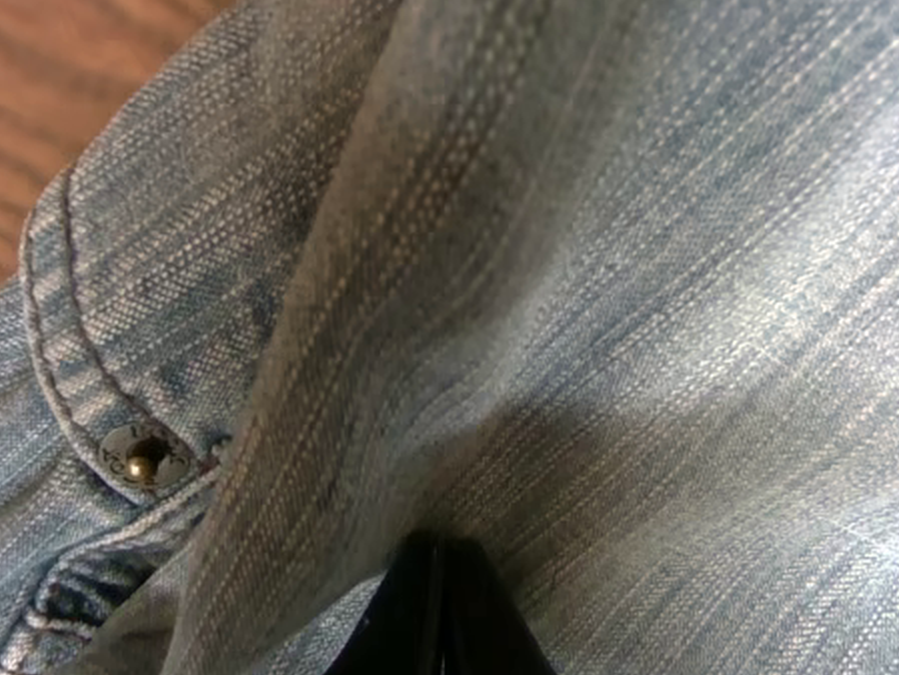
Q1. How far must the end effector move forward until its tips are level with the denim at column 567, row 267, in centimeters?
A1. About 1.0 centimeters along the axis.

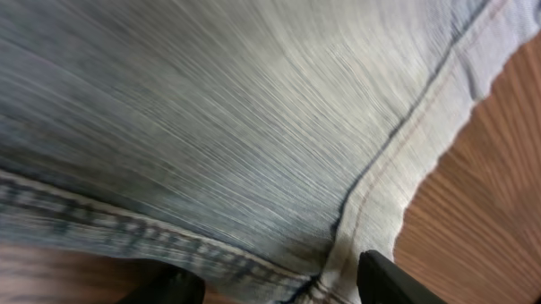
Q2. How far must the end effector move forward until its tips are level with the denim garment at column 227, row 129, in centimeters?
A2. About 1.4 centimeters along the axis.

